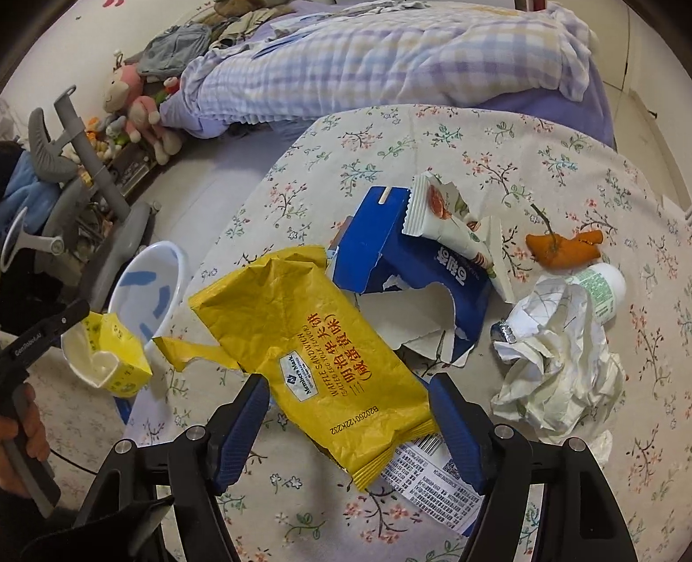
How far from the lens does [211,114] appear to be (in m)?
0.766

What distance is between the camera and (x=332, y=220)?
0.242 metres

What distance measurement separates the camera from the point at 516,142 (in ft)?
0.734

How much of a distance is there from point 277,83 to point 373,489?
2.282 ft

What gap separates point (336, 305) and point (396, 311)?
34mm

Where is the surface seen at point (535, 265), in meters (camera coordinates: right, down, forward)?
(0.141, -0.015, 0.171)

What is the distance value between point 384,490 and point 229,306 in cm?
13.8

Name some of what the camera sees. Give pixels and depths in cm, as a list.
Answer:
- yellow wrapper (312, 345): 12.7 cm
- torn blue box (391, 260): 12.6 cm
- barcode sheet (432, 474): 10.8 cm

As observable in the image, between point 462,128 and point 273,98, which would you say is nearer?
point 462,128

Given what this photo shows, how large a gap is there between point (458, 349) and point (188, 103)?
113.5 cm

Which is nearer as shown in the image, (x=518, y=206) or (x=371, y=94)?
(x=518, y=206)

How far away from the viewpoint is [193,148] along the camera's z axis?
1312mm

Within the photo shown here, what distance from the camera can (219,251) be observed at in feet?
0.913

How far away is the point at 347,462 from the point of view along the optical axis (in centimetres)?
10.9

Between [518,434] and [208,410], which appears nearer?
[518,434]

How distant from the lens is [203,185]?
3.312 ft

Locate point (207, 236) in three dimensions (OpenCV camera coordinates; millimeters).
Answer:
(-453, -152, 813)

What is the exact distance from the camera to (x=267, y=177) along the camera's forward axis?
0.323 m
